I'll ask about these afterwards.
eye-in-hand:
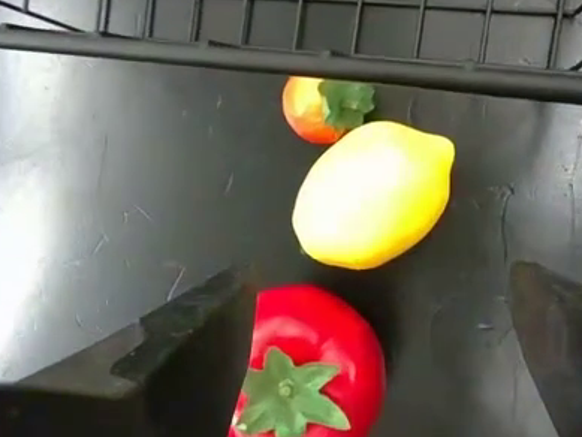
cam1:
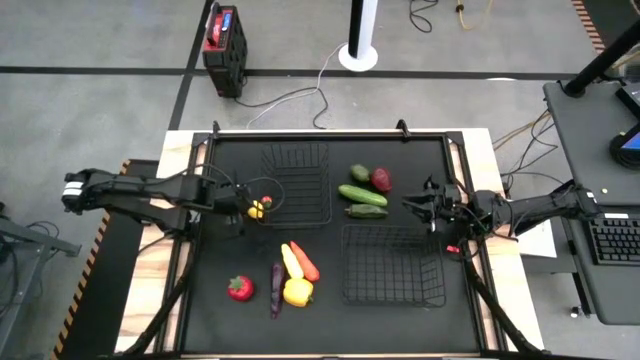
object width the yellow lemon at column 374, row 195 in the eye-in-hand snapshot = 5.3 centimetres
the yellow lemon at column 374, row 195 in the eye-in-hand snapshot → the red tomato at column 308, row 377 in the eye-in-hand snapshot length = 6.7 centimetres
